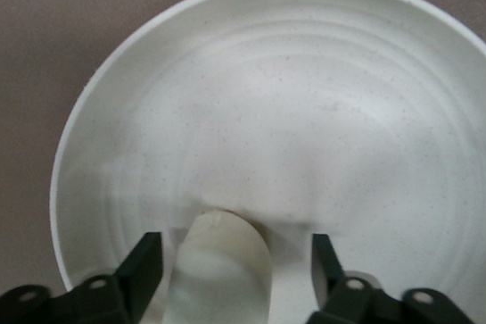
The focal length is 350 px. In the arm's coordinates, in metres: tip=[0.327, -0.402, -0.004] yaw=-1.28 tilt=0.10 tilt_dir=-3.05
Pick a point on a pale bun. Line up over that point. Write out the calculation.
Pale bun: pixel (220, 270)
Going straight down, the gripper lands at: (236, 261)
Offset right in the image ≈ -0.003 m
Offset up in the image ≈ 0.019 m (measured in the arm's xy plane; from this camera angle, the point appears below the landing spot)
Image right, in the arm's axes = (cos(yaw), sin(yaw)) = (cos(-1.28), sin(-1.28)) = (0.287, -0.958)
Image up, in the arm's axes = (-sin(yaw), cos(yaw)) = (0.958, 0.287)
Move = offset right * image right + offset up * image up = -0.003 * (0.287, -0.958) + 0.019 * (0.958, 0.287) = (0.017, 0.008) m
New position = tip + move = (0.327, -0.402) + (0.017, 0.008) = (0.344, -0.394) m
Distance to move = sqrt(0.017^2 + 0.008^2) = 0.019 m
Lined up already (within 0.02 m)? 0.019 < 0.02, so yes
